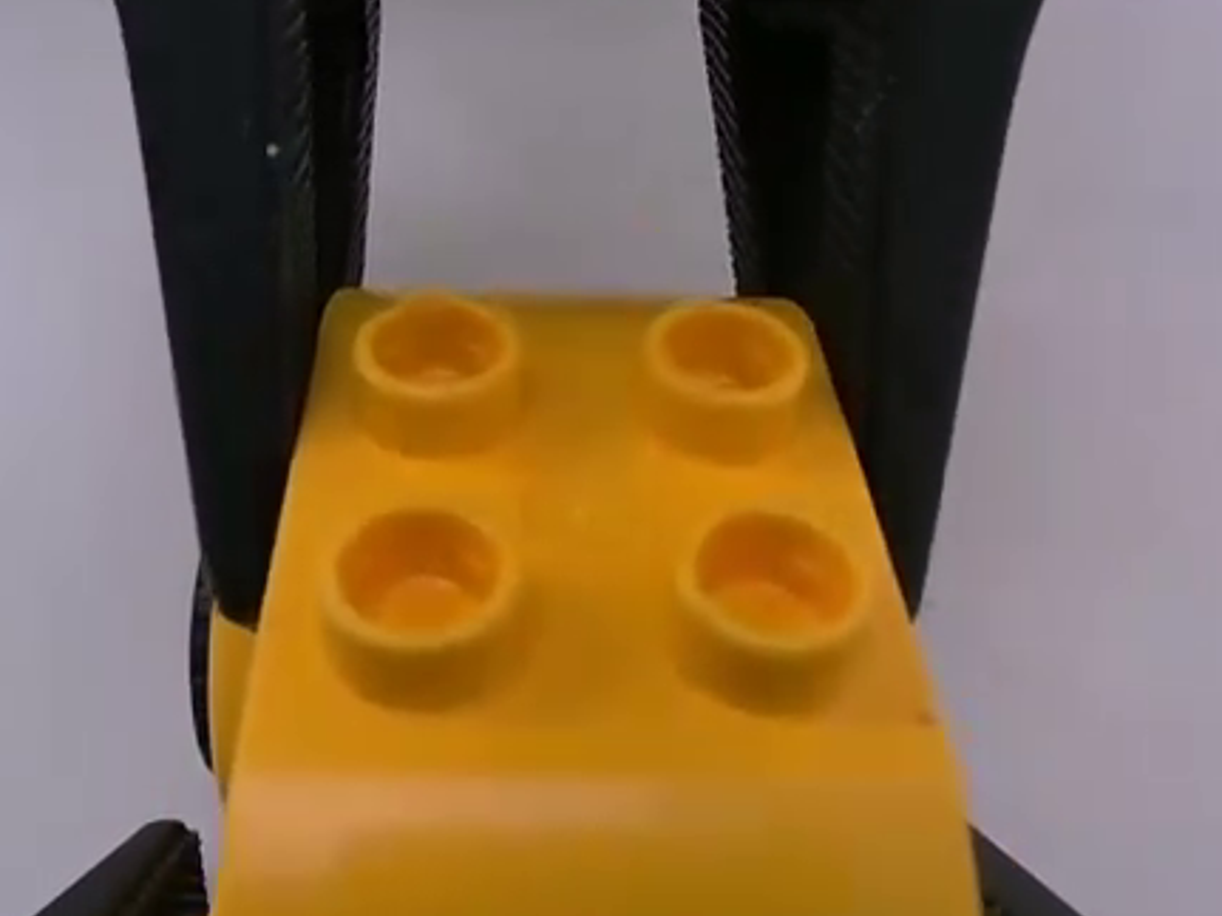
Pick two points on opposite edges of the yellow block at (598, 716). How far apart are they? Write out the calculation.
True span: about 3.3 cm
Opposite edges: (242, 716), (934, 716)
Span in the image = 934 - 242 = 692 px
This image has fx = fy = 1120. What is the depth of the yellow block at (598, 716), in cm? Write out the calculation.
Distance = focal length * true span / span in the image = 1120 * 3.3 / 692 = 5.3 cm
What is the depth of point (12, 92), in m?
0.21
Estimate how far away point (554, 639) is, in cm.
5.6
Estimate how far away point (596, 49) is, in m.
0.23
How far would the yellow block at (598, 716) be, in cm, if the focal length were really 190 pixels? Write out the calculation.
Distance = focal length * true span / span in the image = 190 * 3.3 / 692 = 0.9 cm
